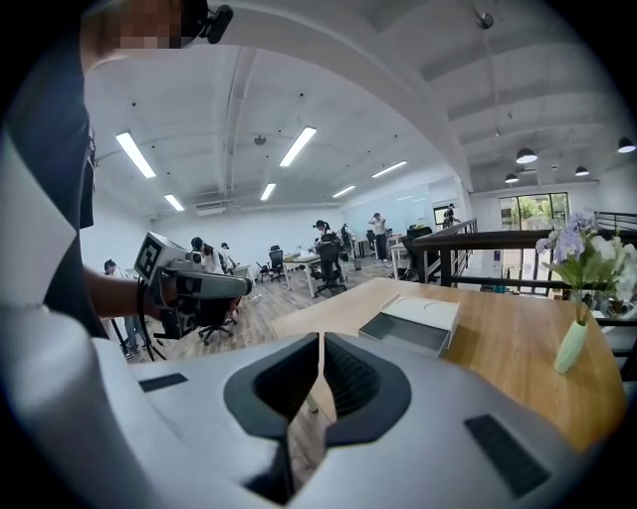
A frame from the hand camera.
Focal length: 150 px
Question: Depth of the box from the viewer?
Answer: The box sits about 1.4 ft away.

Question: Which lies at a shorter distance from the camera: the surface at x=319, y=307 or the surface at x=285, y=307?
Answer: The surface at x=319, y=307 sits closer.

